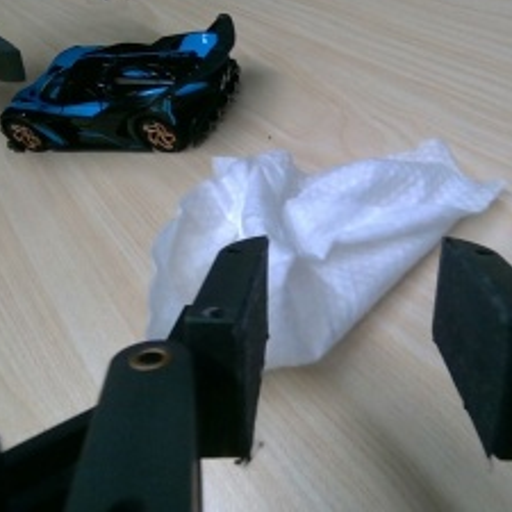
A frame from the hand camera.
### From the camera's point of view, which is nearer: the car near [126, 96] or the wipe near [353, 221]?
Of the car near [126, 96] and the wipe near [353, 221], nearest the camera position is the wipe.

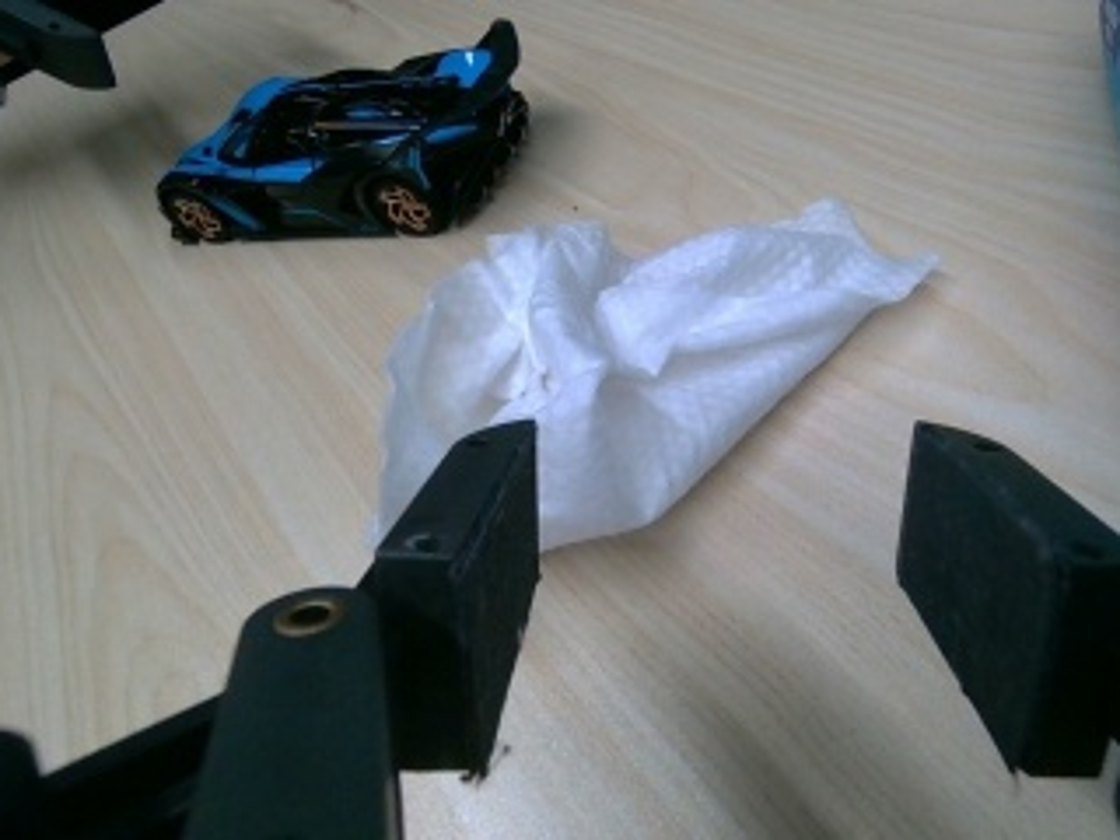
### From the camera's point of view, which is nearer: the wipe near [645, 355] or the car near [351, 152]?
Of the wipe near [645, 355] and the car near [351, 152], nearest the camera position is the wipe.

